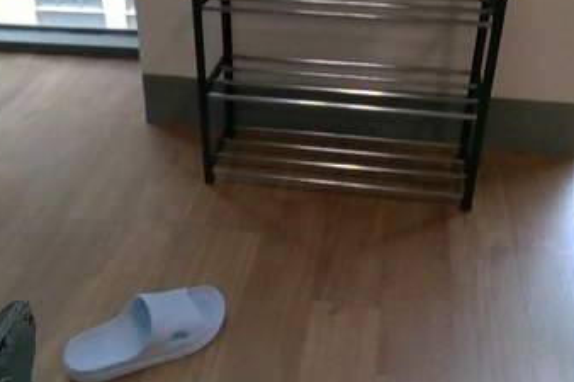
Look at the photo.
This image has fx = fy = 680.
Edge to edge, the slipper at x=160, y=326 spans 0.091 meters.
